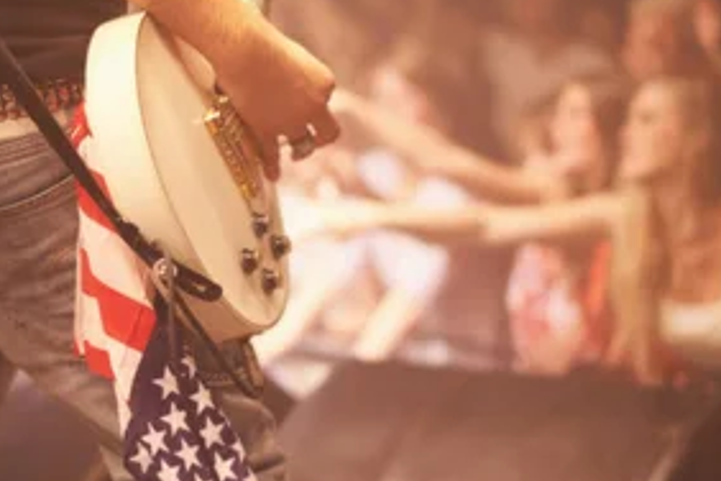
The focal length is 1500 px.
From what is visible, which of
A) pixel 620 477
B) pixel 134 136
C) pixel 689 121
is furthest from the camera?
pixel 689 121

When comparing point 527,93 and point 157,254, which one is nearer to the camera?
point 157,254

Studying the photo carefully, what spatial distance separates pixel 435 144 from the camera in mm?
3539

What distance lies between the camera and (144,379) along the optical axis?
1.45m

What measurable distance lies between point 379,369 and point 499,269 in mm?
586

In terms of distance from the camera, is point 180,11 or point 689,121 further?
point 689,121

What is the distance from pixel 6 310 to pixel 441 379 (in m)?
1.50

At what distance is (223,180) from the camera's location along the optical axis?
5.07 feet

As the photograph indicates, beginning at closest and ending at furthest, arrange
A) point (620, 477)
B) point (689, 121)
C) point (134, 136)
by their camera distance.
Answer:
1. point (134, 136)
2. point (620, 477)
3. point (689, 121)

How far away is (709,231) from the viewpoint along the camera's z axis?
3.19 m

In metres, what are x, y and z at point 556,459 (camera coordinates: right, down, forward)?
(0.34, 0.38, 2.66)

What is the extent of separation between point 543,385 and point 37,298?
59.5 inches

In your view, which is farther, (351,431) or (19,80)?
(351,431)

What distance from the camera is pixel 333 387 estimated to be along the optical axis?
301 cm

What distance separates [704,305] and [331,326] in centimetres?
97

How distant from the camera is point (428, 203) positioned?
3572 mm

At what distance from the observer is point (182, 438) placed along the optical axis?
1468 millimetres

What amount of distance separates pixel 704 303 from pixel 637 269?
0.16 meters

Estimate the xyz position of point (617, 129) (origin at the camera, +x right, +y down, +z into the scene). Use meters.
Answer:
(0.55, -0.24, 3.30)

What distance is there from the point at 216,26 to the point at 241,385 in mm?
367

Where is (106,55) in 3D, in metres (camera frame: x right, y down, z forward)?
(-0.24, -0.18, 1.42)

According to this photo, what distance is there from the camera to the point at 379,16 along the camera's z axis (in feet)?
11.6

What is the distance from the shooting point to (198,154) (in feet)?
4.93
